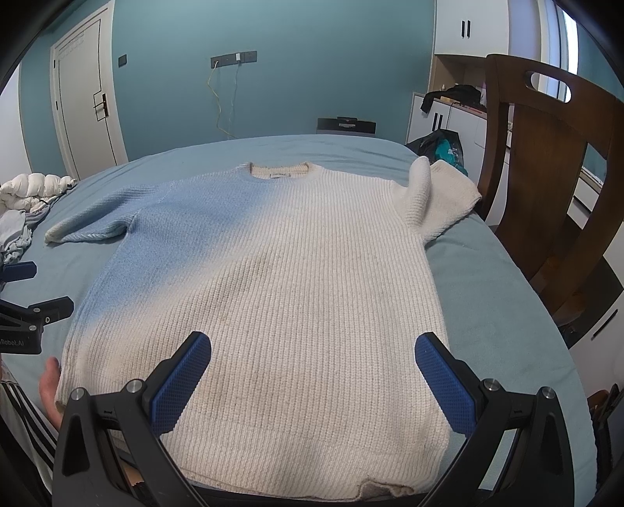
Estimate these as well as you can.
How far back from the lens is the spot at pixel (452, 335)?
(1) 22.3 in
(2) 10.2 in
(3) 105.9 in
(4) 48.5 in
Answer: (2)
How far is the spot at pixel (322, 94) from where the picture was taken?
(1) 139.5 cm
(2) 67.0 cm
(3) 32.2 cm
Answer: (1)
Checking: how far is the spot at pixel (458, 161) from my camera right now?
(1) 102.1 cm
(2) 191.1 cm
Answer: (1)
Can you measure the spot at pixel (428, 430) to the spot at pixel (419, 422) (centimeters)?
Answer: 1.3 cm
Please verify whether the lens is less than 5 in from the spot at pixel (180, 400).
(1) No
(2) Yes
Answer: (2)
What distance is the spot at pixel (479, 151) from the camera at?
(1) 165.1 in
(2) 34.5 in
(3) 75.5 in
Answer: (2)
